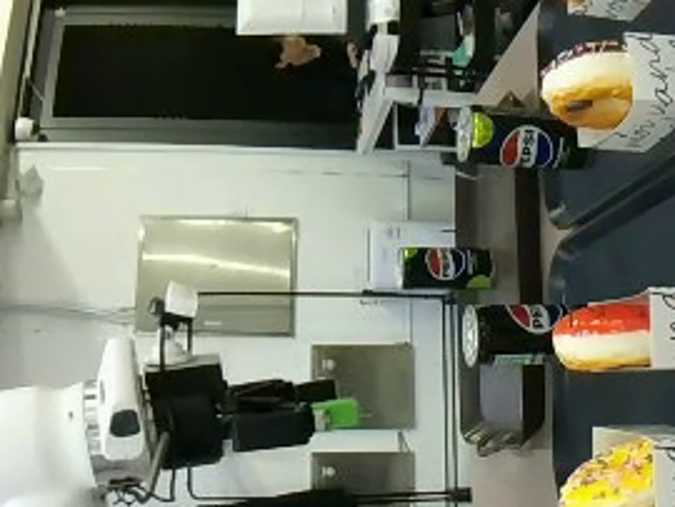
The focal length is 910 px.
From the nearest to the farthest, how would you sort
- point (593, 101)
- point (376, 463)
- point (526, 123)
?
point (593, 101) < point (526, 123) < point (376, 463)

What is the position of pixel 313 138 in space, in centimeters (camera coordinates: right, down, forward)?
(-14.5, -66.2, 520.9)

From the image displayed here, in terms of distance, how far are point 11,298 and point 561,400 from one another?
457.6cm

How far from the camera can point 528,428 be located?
2.951ft

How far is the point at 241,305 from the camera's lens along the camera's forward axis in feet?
16.365

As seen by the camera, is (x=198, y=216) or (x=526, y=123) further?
(x=198, y=216)

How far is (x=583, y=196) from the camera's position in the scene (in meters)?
0.789

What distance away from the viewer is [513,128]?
0.761m

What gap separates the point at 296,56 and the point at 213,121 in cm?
60.3

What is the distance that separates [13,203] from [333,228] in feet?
6.055

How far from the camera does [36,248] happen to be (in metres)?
4.975

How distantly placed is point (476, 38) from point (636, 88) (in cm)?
268.3

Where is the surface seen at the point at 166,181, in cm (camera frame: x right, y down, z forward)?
(-97.7, -41.4, 508.9)

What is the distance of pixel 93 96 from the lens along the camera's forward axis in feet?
16.987

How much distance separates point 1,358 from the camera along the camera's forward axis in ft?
15.912

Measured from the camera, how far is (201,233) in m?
5.046

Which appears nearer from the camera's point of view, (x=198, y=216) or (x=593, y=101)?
(x=593, y=101)

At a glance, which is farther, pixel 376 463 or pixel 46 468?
pixel 376 463

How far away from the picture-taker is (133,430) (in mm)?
677

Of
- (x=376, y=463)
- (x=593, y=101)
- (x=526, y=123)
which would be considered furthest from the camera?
(x=376, y=463)

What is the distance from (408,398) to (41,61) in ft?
9.596

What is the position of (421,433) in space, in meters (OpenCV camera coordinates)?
(0.442, 0.968, 4.800)

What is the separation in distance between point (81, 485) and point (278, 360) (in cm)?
430.1
